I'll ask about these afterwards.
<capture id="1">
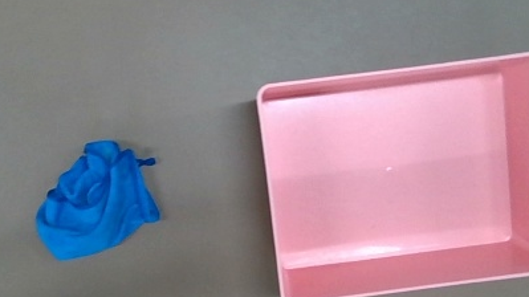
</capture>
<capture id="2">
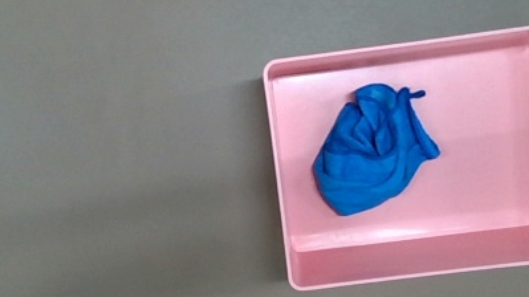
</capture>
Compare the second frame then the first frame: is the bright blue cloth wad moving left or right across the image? left
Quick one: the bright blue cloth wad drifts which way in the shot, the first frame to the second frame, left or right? right
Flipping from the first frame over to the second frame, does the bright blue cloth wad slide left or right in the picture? right
